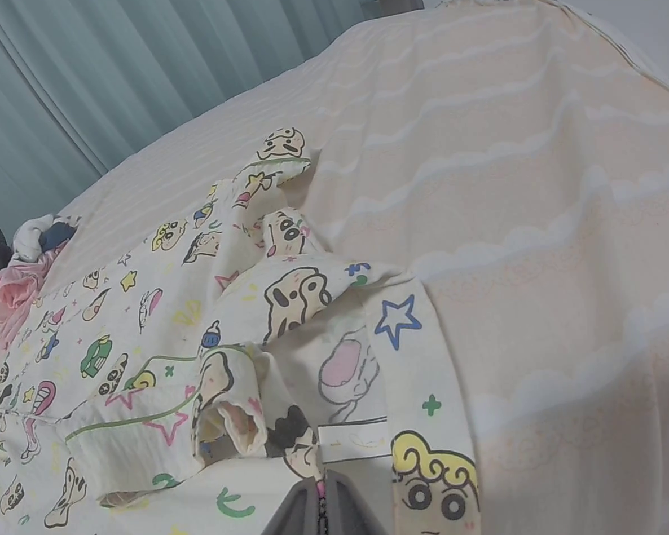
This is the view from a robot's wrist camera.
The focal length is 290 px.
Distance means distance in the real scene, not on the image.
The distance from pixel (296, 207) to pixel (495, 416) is 21.0 cm.
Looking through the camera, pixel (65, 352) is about 23.4 cm away.
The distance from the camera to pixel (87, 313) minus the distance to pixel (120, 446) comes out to 16.1 cm.
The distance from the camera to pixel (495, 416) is 9.4 cm.
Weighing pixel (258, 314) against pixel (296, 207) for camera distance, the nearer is pixel (258, 314).
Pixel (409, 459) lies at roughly 9.1 cm from the camera.
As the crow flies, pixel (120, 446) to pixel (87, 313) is 24.3 cm.
